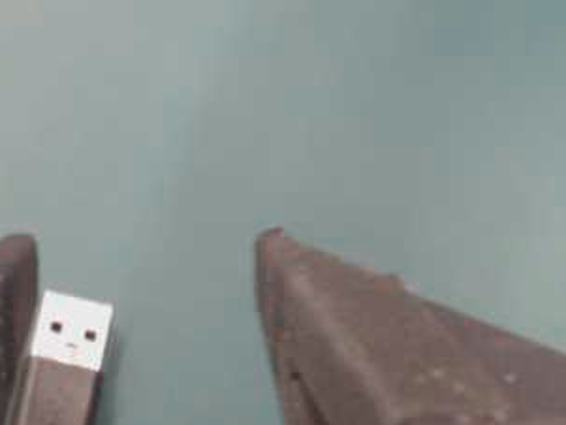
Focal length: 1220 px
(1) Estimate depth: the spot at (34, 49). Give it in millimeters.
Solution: ~239 mm
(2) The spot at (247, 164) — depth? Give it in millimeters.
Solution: ~228 mm
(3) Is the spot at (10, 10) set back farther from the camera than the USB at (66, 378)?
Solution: Yes
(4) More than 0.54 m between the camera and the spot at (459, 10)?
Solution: No
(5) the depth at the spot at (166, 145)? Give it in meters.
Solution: ~0.229 m
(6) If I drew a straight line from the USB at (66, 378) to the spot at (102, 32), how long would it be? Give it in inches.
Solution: ~3.1 in
